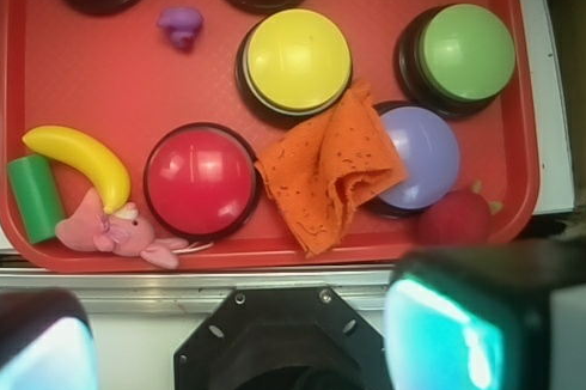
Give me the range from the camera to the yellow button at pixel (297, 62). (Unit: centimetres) 26.9 cm
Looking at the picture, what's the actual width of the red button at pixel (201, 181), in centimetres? 7.6 cm
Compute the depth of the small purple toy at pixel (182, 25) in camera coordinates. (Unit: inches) 11.0 in
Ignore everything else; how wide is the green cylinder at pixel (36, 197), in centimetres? 2.9 cm
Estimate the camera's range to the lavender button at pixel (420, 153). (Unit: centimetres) 26.8 cm
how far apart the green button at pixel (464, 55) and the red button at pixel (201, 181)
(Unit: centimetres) 20.7 cm
